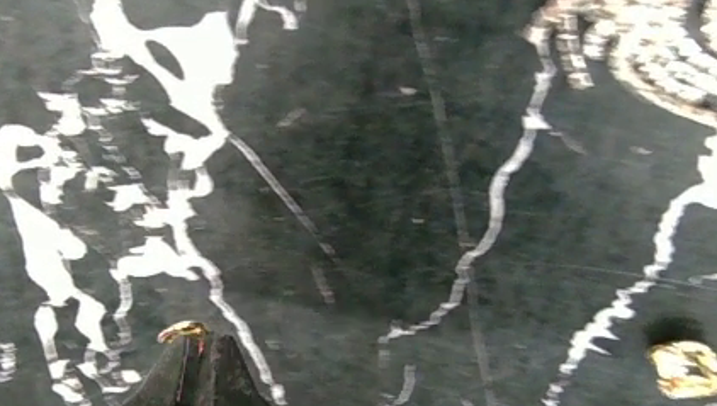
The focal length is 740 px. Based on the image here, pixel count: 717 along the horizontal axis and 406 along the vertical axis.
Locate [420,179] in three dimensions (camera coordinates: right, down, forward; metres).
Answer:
(0.010, -0.004, 0.135)

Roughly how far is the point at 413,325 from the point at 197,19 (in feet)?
0.24

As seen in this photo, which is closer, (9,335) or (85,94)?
(85,94)

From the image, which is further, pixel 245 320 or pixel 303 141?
pixel 245 320

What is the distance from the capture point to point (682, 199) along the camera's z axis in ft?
0.41

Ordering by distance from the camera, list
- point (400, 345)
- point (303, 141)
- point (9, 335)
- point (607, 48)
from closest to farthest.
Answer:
point (607, 48)
point (303, 141)
point (400, 345)
point (9, 335)

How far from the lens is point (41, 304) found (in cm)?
18.3

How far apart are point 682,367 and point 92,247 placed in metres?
0.12

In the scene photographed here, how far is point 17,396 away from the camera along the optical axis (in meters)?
0.21

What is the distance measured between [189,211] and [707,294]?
0.316 feet

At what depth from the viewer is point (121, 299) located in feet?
0.57

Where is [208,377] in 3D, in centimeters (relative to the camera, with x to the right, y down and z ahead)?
(-2.3, 2.7, 11.1)

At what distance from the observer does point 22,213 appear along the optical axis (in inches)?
6.54

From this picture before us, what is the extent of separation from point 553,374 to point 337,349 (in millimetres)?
44

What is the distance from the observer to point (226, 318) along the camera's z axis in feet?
0.55

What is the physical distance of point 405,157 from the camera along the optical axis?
0.13m

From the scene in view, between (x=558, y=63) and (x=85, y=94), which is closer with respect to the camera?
(x=558, y=63)

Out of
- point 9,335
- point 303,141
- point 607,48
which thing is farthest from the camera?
point 9,335

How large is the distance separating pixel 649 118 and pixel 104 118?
0.319ft

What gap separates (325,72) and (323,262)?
0.135 ft

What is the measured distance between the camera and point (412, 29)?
120 millimetres

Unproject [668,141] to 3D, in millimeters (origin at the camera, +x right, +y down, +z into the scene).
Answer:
(46, -9, 120)

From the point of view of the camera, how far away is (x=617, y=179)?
0.12 m
